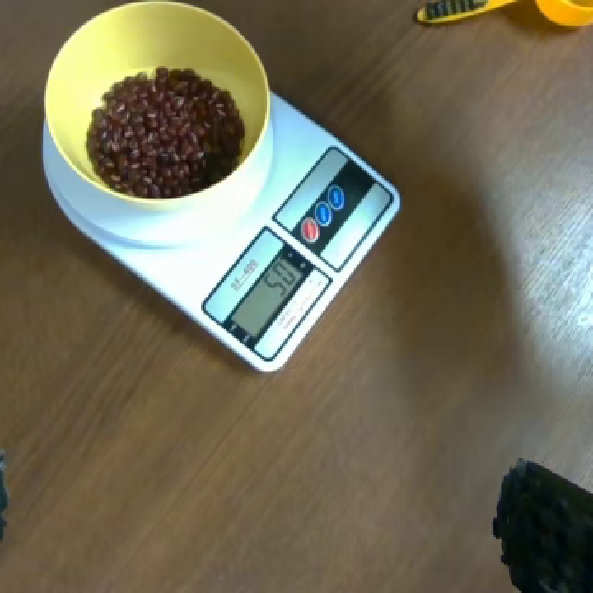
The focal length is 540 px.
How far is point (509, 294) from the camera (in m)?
0.368
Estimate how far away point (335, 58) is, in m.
0.398
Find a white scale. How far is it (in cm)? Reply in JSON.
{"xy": [251, 269], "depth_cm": 33.5}
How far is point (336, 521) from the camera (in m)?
0.328
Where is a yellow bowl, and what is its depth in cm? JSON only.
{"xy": [145, 35], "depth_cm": 31.4}
